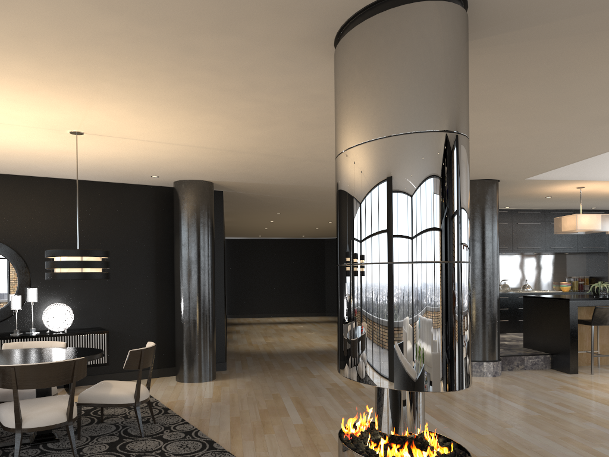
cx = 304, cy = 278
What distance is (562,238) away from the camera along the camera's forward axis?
10755 mm

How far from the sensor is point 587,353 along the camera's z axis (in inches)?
318

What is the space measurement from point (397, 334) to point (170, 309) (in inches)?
223

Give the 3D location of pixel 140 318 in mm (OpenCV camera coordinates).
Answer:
(-2298, 550, 7364)

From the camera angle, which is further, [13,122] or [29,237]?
[29,237]

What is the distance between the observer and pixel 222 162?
19.7 ft

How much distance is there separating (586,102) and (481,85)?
100 cm

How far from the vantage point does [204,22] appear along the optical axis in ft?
8.84

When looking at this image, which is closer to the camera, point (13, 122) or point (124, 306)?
point (13, 122)

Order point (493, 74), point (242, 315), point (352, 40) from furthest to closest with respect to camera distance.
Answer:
point (242, 315) > point (493, 74) > point (352, 40)

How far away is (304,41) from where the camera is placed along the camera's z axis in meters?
2.93

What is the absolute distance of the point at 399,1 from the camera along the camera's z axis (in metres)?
2.44

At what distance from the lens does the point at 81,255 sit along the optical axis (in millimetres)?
4484

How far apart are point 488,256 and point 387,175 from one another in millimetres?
5265

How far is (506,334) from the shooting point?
10384 millimetres

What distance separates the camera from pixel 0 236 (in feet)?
21.3

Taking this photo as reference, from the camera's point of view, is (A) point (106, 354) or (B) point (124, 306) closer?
(A) point (106, 354)

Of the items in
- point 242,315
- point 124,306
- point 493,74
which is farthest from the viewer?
point 242,315

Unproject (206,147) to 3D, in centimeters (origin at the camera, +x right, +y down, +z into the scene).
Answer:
(-99, -133, 530)

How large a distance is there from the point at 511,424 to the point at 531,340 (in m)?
3.76

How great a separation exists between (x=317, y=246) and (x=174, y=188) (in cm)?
1140

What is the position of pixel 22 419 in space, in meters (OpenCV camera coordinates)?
(-2.10, 1.05, 3.91)

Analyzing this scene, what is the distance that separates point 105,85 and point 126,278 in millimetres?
4082
